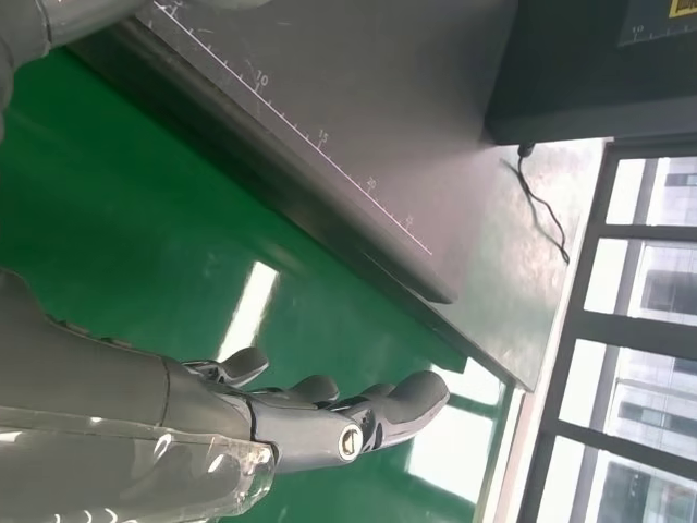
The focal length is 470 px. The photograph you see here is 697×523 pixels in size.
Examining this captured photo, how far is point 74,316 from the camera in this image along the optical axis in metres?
0.23

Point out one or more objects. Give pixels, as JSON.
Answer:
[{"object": "belt", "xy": [130, 241]}]

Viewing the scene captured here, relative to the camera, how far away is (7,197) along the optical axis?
20.7 cm

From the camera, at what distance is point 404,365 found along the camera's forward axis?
475 millimetres

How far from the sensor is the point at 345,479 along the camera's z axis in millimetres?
423
